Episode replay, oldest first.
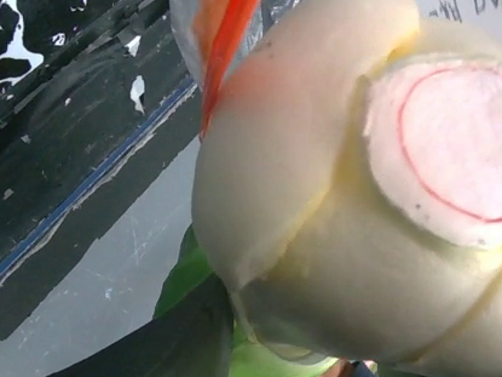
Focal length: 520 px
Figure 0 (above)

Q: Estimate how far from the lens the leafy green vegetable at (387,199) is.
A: Approximately 6.8 cm.
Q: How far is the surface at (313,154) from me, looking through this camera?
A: Roughly 7.4 cm from the viewpoint.
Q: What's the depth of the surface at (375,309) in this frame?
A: Approximately 7.1 cm.
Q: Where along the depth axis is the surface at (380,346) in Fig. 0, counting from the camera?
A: Estimated at 7.3 cm.
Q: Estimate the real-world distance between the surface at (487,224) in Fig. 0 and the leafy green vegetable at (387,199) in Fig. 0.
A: Estimated: 1.4 cm.
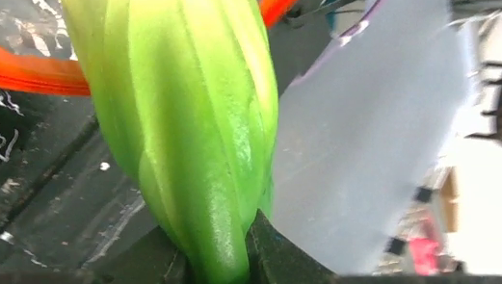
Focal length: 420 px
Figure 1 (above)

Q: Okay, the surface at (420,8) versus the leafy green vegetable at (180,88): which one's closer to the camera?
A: The leafy green vegetable at (180,88) is the nearer one.
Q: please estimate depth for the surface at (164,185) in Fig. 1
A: That's 8.8 cm.
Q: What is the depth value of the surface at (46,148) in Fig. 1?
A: Around 26.1 cm.
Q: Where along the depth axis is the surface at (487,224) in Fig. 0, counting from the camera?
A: The camera is 6.6 cm from the surface at (487,224) in Fig. 0.
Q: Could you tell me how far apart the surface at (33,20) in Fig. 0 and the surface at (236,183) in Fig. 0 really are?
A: The distance is about 17.3 cm.
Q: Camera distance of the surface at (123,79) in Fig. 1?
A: Around 8.9 cm.
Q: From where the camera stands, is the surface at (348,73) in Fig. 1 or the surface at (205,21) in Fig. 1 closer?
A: The surface at (205,21) in Fig. 1 is nearer the lens.
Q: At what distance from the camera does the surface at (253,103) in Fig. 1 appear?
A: Roughly 9.8 cm from the viewpoint.
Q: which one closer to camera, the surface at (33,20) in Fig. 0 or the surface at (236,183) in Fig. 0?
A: The surface at (236,183) in Fig. 0 is closer to the camera.
